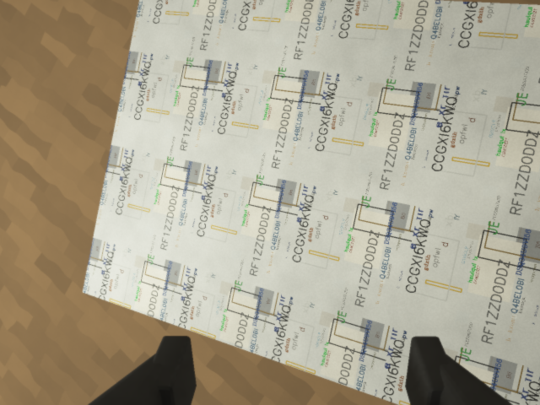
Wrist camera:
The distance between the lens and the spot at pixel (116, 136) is 29.1 cm.
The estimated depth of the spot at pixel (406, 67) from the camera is 21.8 cm.
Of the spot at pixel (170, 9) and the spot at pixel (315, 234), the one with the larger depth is the spot at pixel (170, 9).
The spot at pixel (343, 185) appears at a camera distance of 22.9 cm.
